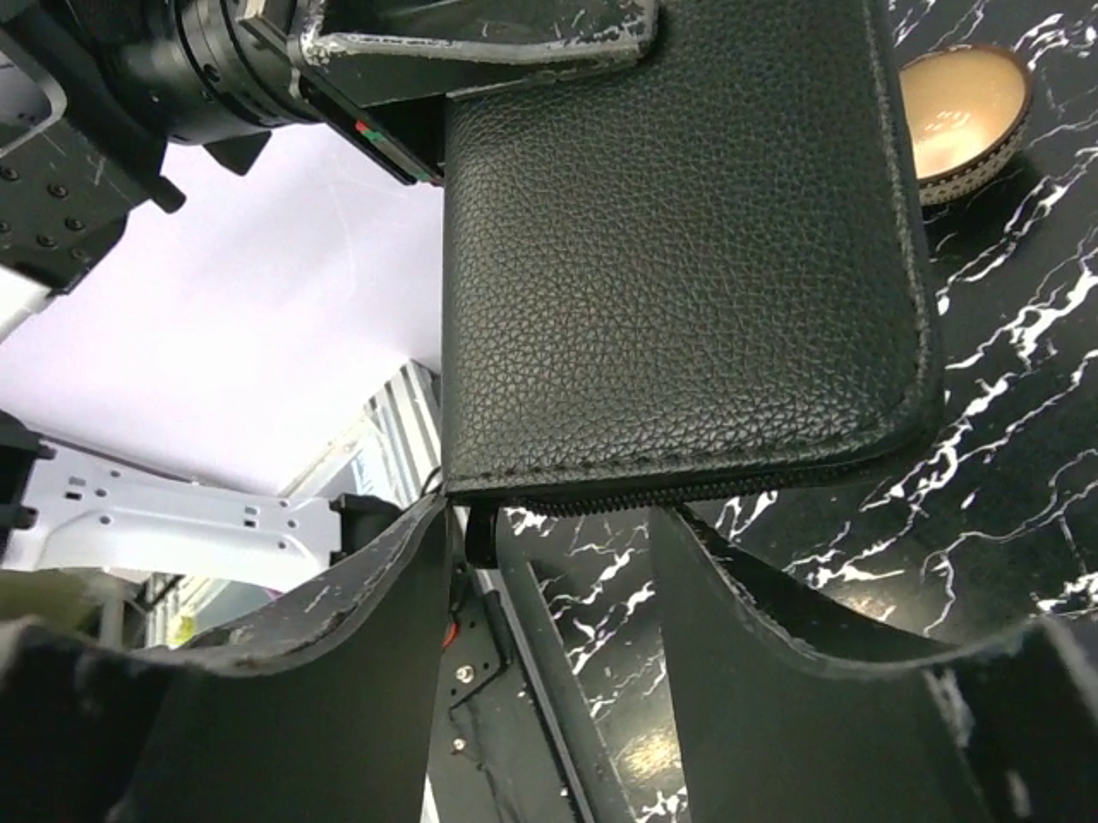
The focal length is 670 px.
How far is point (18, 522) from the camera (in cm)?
37.0
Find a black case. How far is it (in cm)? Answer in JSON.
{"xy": [688, 309], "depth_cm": 12.1}
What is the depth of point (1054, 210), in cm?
42.9
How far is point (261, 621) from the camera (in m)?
0.080
